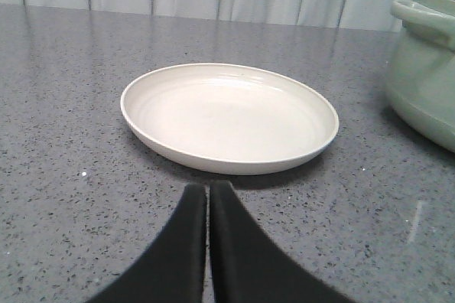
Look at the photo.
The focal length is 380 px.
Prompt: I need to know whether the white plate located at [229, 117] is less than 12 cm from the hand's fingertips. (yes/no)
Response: no

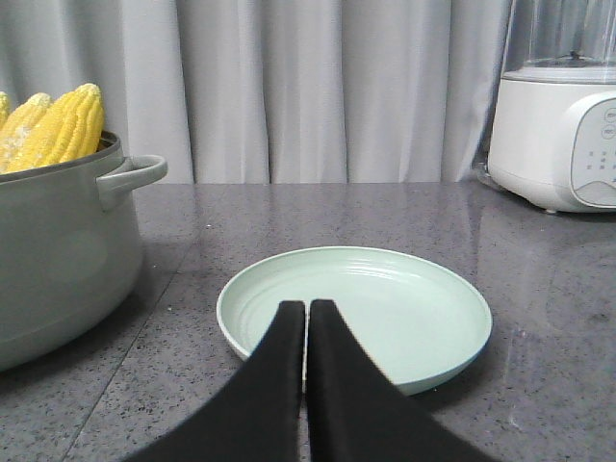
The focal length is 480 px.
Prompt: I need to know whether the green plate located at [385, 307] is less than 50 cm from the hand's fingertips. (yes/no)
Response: yes

